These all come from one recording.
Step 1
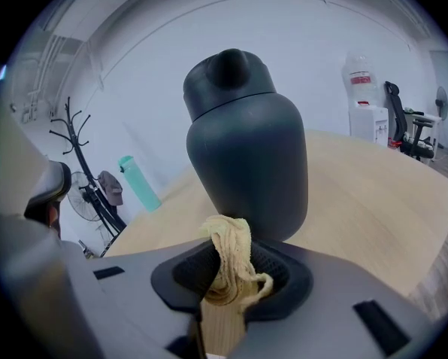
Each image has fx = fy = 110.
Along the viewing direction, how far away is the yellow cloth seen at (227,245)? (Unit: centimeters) 8.9
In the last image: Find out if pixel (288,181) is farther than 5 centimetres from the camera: yes
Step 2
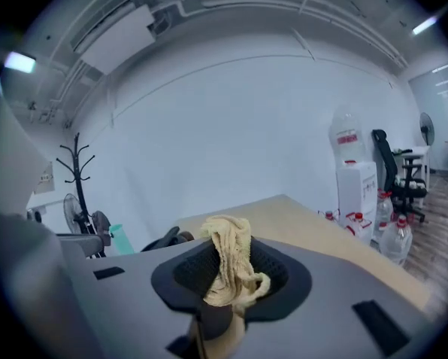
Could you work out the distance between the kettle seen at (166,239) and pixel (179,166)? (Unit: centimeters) 98.6
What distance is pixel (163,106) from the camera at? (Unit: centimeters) 108.0
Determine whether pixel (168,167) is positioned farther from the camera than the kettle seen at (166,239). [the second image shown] yes
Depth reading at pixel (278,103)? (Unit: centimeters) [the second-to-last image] 7.4
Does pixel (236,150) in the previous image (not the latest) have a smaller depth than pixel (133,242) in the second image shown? yes
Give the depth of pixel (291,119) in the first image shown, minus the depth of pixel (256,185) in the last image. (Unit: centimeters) -92.8
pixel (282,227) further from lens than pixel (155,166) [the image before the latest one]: no
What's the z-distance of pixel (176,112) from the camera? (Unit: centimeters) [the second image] 106.3
